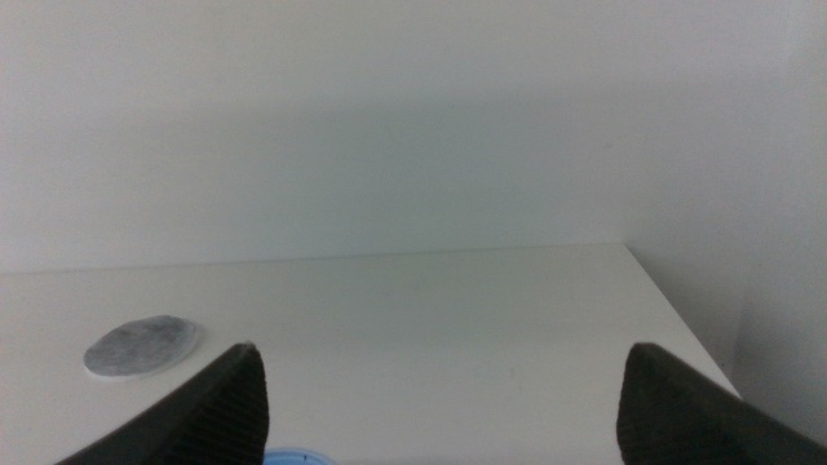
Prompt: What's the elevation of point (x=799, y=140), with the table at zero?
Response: Measured up from the table, point (x=799, y=140) is at 11.4 centimetres.

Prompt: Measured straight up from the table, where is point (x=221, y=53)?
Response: Measured up from the table, point (x=221, y=53) is at 23.0 centimetres.

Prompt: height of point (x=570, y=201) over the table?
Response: Measured up from the table, point (x=570, y=201) is at 5.2 centimetres.

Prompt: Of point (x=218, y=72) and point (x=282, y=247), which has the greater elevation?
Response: Of point (x=218, y=72) and point (x=282, y=247), point (x=218, y=72) is higher.

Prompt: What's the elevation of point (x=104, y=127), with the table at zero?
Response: Relative to the table, the height of point (x=104, y=127) is 16.5 centimetres.

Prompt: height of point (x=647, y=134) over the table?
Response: Measured up from the table, point (x=647, y=134) is at 12.1 centimetres.

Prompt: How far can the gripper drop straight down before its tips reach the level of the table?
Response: The tool tip's height over the table is 19.8 centimetres.

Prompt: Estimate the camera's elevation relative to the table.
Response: The lens's height over the table is 27.3 centimetres.

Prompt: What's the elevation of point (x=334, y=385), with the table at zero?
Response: Relative to the table, the height of point (x=334, y=385) is 0.0 centimetres.

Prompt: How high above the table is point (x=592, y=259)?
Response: Measured up from the table, point (x=592, y=259) is at 0.0 centimetres.

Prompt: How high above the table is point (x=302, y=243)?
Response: Relative to the table, the height of point (x=302, y=243) is 2.0 centimetres.

